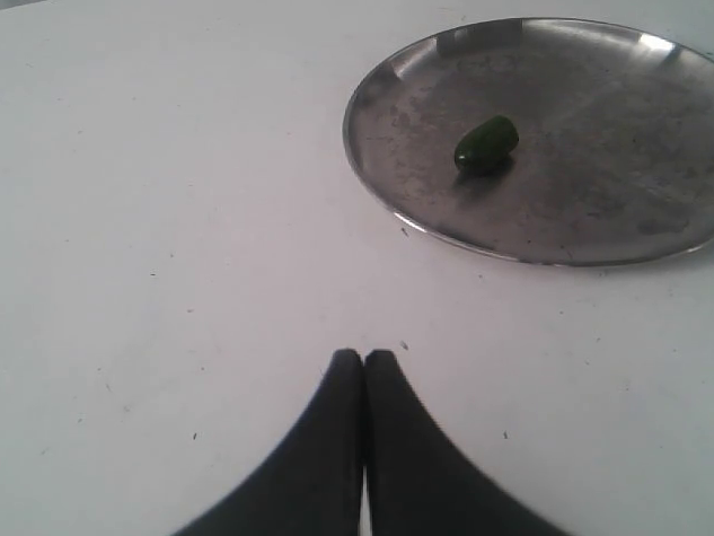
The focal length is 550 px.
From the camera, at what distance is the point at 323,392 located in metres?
0.097

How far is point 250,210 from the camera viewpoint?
1.061 ft

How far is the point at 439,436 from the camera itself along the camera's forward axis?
83 millimetres

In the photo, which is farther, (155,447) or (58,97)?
(58,97)

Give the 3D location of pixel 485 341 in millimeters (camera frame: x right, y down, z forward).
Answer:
(57, 32, 249)

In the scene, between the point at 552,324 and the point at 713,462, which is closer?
the point at 713,462

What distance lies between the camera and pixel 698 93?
35.7cm

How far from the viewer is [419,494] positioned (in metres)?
0.069

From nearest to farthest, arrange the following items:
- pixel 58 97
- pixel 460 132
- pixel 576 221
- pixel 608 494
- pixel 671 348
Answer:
pixel 608 494 → pixel 671 348 → pixel 576 221 → pixel 460 132 → pixel 58 97

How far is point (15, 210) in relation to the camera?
34.2 cm

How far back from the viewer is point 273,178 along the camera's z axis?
343mm

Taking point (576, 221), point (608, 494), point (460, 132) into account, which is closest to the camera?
point (608, 494)

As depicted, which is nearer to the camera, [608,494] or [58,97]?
[608,494]

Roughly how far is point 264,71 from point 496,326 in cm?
29.8

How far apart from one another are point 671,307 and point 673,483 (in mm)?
83

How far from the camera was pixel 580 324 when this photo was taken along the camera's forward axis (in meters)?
0.251

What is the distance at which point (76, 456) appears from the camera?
227mm

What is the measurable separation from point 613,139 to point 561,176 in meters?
0.050

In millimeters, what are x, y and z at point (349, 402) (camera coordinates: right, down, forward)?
(-1, 22, 93)

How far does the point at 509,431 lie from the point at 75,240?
253 mm

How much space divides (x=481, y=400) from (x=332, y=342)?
70 millimetres

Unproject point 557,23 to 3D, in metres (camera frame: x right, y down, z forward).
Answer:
(0.157, -0.192, 0.430)

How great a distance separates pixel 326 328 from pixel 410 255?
0.061 metres
